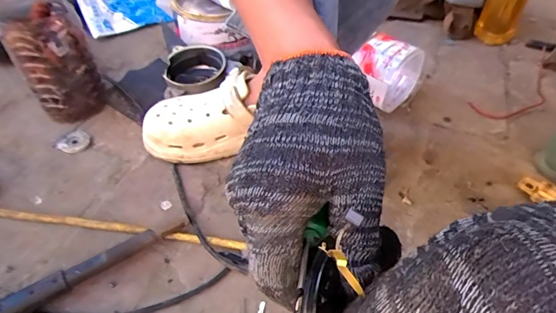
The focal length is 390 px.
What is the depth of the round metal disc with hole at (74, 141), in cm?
54.6
